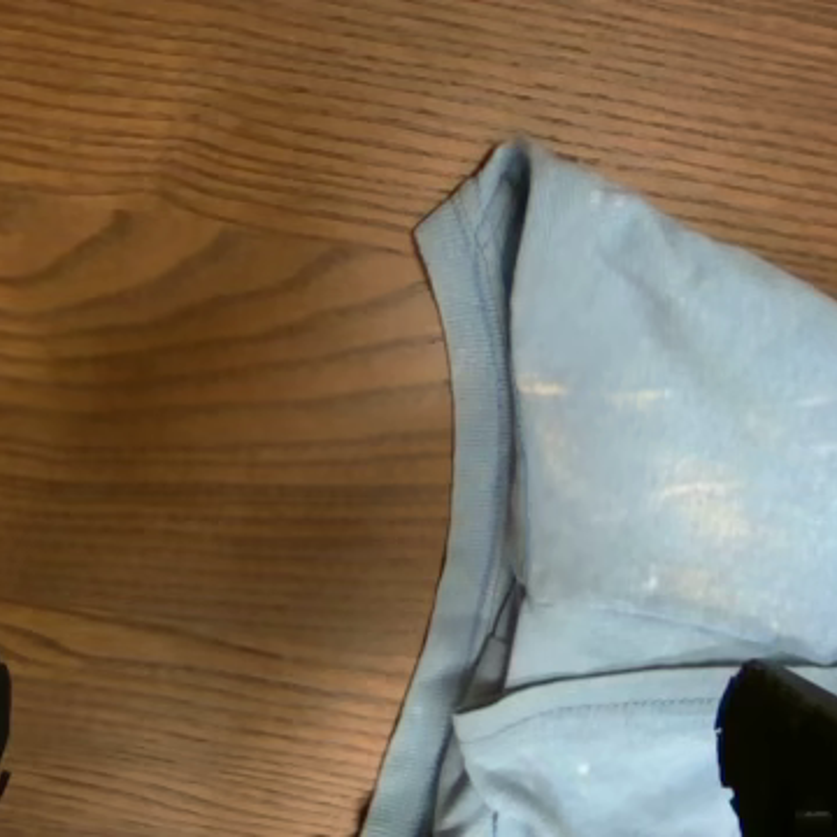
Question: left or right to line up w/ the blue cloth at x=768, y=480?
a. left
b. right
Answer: b

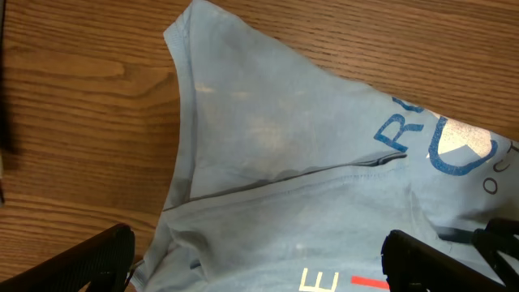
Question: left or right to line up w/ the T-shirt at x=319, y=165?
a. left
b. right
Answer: b

